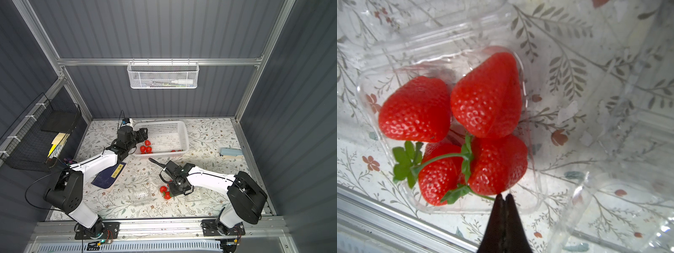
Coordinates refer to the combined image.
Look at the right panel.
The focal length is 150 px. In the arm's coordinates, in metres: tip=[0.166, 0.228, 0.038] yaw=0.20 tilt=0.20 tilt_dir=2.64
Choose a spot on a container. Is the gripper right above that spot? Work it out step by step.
Container: pixel (365, 80)
Spot straight below the gripper: (513, 169)
Offset right in the image ≈ -0.119 m
Offset up in the image ≈ 0.066 m
Image right, in the arm's axes = (cos(yaw), sin(yaw)) = (cos(0.20), sin(0.20)) = (0.980, 0.199)
Image up, in the arm's axes = (-sin(yaw), cos(yaw)) = (-0.199, 0.980)
Move = offset right · image right + offset up · image up = -0.119 · (0.980, 0.199) + 0.066 · (-0.199, 0.980) = (-0.130, 0.041) m
New position = tip + move = (0.166, 0.228) + (-0.130, 0.041) = (0.036, 0.269) m
Distance to move = √((-0.130)² + 0.041²) = 0.136 m
Lined up (within 0.02 m)? 0.136 ≥ 0.02, so no
